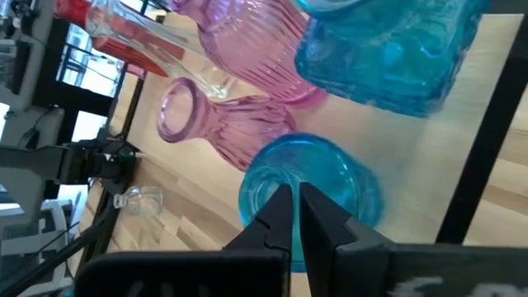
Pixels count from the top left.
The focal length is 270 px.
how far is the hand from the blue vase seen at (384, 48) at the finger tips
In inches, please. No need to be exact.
Around 3 inches
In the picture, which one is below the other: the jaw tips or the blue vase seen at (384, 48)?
The jaw tips
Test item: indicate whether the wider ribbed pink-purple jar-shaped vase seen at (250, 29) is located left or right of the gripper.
Left
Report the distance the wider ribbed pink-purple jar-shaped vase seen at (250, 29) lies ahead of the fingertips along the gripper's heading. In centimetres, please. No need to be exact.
Around 7 centimetres
